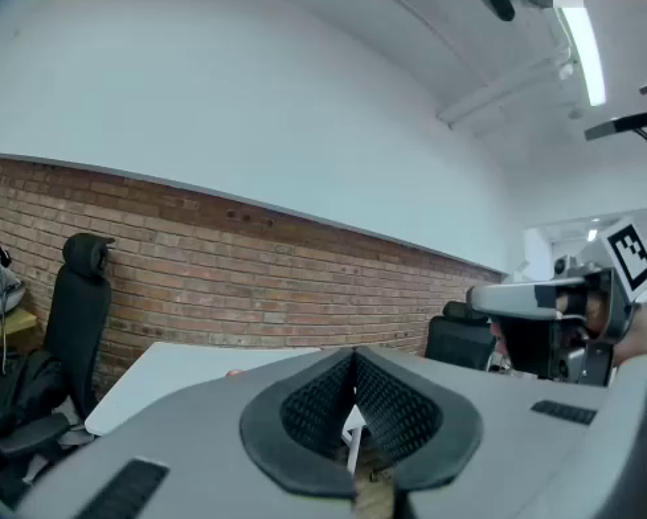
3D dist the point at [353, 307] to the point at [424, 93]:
83 in
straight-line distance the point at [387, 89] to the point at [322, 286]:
62 in
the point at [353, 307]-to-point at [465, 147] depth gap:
21 in
